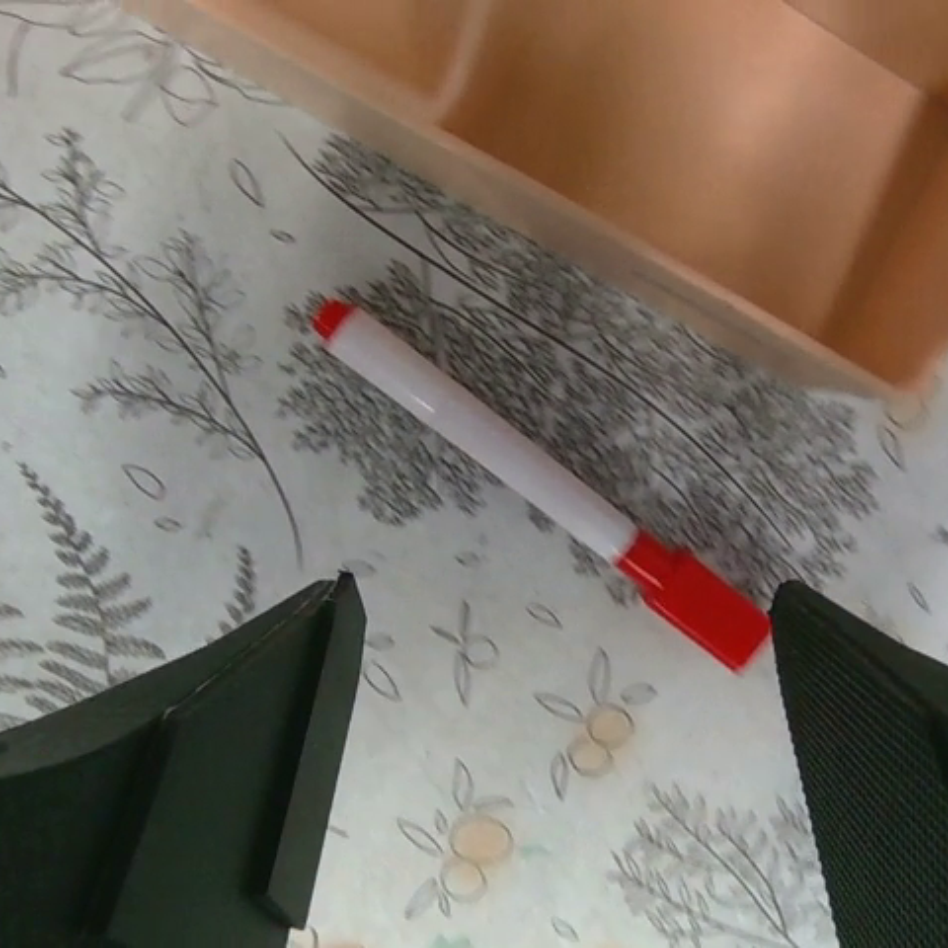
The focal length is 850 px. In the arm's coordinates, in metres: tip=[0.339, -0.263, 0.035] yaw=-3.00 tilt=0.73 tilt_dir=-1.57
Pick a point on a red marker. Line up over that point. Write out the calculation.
Red marker: at (690, 597)
Going straight down, the gripper lands at: (549, 559)
Offset right in the image ≈ 0.026 m
Offset up in the image ≈ -0.006 m
Image right, in the arm's axes = (cos(yaw), sin(yaw)) = (cos(-3.00), sin(-3.00)) = (-0.990, -0.141)
Image up, in the arm's axes = (-sin(yaw), cos(yaw)) = (0.141, -0.990)
Move = offset right * image right + offset up * image up = 0.026 * (-0.990, -0.141) + (-0.006) * (0.141, -0.990) = (-0.027, 0.002) m
New position = tip + move = (0.339, -0.263) + (-0.027, 0.002) = (0.312, -0.261) m
Length of the move = sqrt((-0.027)^2 + 0.002^2) = 0.027 m
Lined up already (within 0.02 m)? 0.027 >= 0.02, so no
